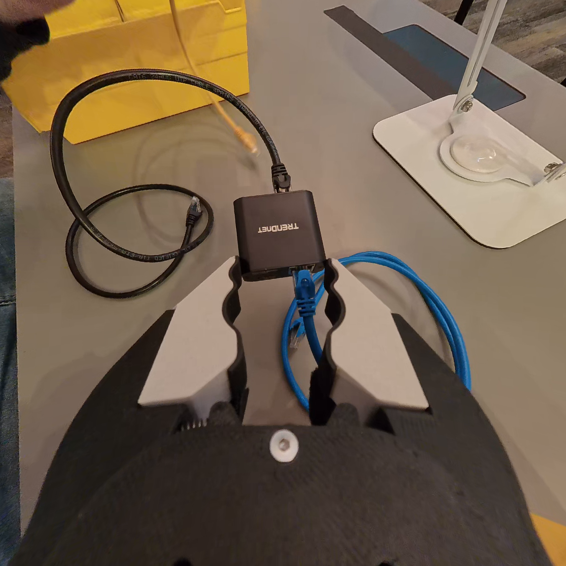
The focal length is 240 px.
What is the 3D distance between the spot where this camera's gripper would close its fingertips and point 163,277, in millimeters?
148

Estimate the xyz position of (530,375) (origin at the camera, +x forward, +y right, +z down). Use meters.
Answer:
(0.198, 0.206, 0.077)

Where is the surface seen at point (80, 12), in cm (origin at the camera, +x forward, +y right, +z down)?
(34.7, -29.6, -39.6)

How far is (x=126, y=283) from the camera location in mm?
245

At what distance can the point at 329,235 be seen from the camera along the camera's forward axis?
26.0cm

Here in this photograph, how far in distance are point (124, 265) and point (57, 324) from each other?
80mm

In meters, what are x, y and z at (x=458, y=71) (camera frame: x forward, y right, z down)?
(0.371, 0.274, -0.330)

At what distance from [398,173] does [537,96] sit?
26.3 centimetres

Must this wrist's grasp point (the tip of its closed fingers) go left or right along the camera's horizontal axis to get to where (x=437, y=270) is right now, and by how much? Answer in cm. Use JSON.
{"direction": "right", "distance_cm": 15.5}

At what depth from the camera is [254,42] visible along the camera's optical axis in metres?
0.428

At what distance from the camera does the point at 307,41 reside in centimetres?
42.5

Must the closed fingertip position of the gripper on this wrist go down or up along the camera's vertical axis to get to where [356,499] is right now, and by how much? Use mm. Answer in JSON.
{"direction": "down", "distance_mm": 53}

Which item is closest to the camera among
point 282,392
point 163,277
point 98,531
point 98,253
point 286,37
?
point 98,531

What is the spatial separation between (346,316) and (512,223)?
0.286m

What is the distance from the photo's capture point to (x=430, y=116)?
32.6 cm

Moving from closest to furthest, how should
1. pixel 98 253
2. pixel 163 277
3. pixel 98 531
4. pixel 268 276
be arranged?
pixel 98 531, pixel 268 276, pixel 163 277, pixel 98 253

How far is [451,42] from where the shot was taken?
405 mm

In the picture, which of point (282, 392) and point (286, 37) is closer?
point (282, 392)

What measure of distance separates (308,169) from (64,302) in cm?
30.6

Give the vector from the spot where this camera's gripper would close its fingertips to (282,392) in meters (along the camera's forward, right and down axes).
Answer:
(0.047, -0.001, 0.106)

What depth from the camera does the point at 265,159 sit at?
1.019 ft

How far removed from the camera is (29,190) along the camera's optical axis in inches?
11.85

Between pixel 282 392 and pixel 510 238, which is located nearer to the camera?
pixel 282 392

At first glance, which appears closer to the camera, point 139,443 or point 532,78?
point 139,443

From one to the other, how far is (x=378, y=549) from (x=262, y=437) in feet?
0.083

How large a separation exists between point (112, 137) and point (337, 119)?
1.051 feet

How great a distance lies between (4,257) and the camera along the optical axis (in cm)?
28.6
